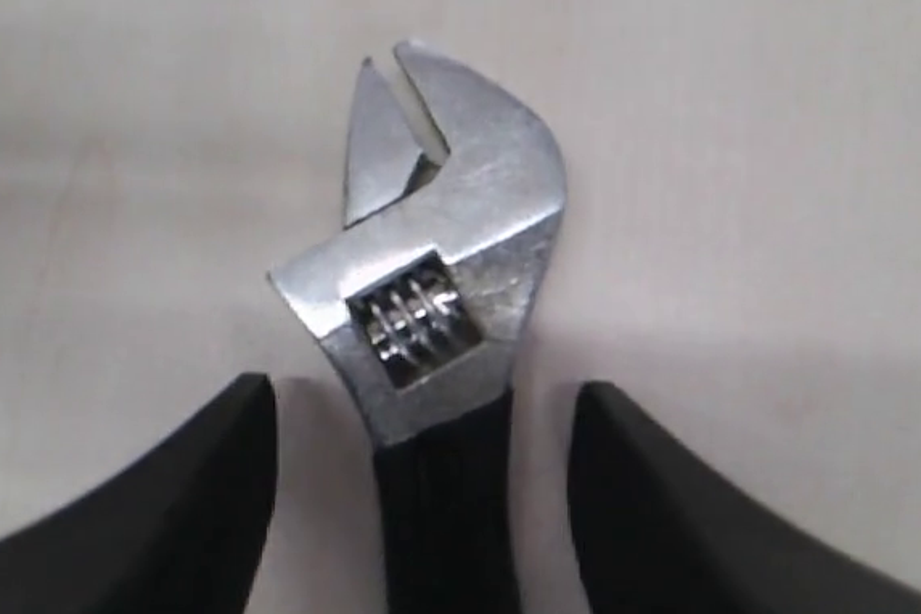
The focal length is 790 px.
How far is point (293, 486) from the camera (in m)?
0.12
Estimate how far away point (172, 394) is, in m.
0.13
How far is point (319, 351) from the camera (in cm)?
12.8
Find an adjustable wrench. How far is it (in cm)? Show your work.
Position in the image: (439, 304)
Endpoints: (387, 588), (435, 53)
Apparent size = √((435 - 387)² + (588 - 53)²) = 537 px
Real size ≈ 8.5 cm
Depth = focal length · real size / apparent size = 790 · 8.5 / 537 = 12.5 cm
